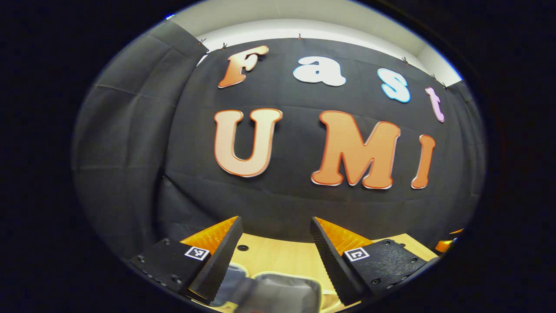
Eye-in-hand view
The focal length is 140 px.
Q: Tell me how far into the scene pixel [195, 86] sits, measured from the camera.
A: 0.67 m
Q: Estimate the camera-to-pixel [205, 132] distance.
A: 0.63 m
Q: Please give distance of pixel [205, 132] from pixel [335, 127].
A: 0.61 m
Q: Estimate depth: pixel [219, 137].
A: 0.62 m
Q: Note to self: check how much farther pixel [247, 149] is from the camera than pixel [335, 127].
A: 0.08 m
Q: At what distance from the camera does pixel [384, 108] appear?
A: 0.45 m
